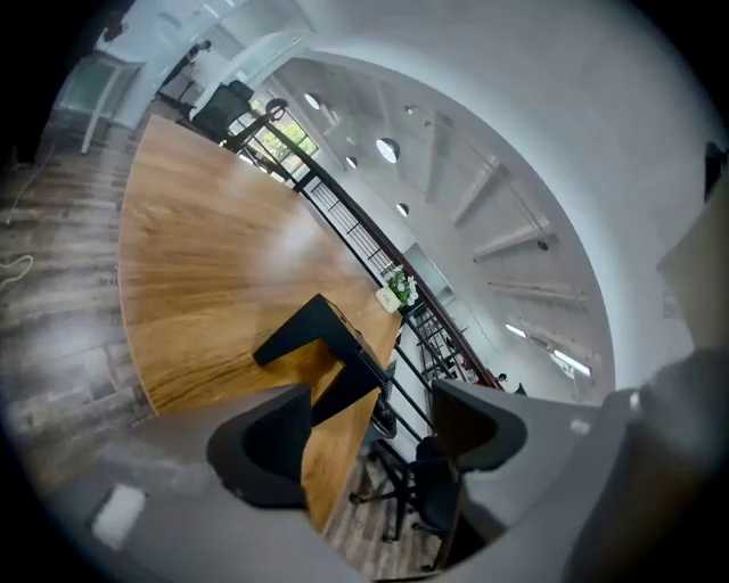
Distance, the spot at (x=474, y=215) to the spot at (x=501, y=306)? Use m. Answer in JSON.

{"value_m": 3.11}

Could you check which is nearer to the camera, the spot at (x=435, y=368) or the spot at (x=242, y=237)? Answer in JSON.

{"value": "spot at (x=242, y=237)"}

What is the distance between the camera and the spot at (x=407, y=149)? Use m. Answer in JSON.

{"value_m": 3.73}

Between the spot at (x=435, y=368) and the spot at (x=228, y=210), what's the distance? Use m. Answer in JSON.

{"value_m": 2.97}

